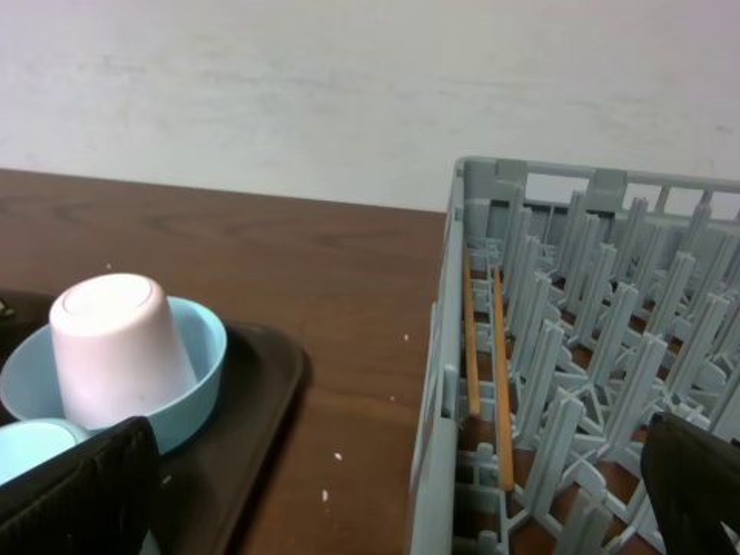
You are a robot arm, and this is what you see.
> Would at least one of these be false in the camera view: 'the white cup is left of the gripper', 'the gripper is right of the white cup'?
No
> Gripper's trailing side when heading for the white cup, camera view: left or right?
Right
